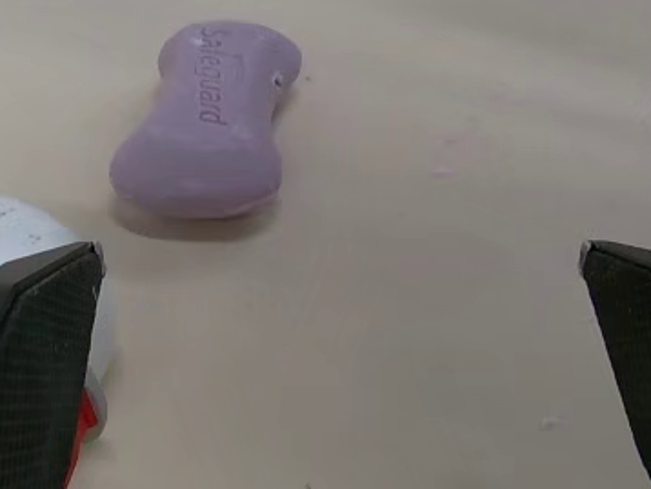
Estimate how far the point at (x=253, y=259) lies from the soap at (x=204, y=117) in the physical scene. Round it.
4 cm.
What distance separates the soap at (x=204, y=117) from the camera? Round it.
19 cm.
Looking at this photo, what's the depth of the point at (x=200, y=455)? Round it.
14 cm.
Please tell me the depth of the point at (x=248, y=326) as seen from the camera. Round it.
17 cm.
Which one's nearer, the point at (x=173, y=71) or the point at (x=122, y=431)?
The point at (x=122, y=431).
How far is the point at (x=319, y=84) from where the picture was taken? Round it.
26 cm.
